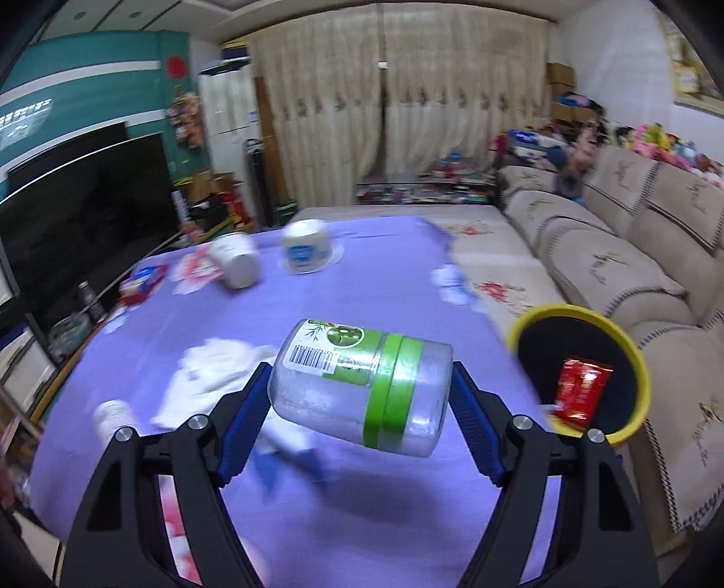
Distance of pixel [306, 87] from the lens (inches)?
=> 83.9 inches
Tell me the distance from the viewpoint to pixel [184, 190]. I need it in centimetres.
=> 170.6 centimetres
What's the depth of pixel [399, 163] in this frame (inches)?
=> 100.2 inches
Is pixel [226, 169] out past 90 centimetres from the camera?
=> yes
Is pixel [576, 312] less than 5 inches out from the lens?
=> no
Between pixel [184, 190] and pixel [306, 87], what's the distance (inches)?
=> 60.5 inches
